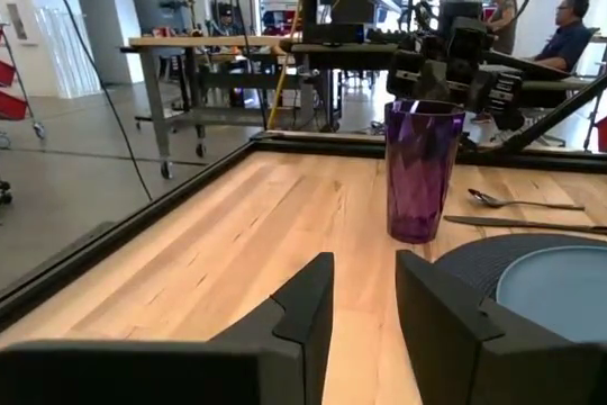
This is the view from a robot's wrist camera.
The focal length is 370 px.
### What does the arm have to do, in the gripper's frame, to bring its fingertips to the cup at (424,123)?
Right 8.2 cm, up 0.8 cm, forward 28.3 cm

### Report fingertip-to-knife at (479,221) range.
~42.9 cm

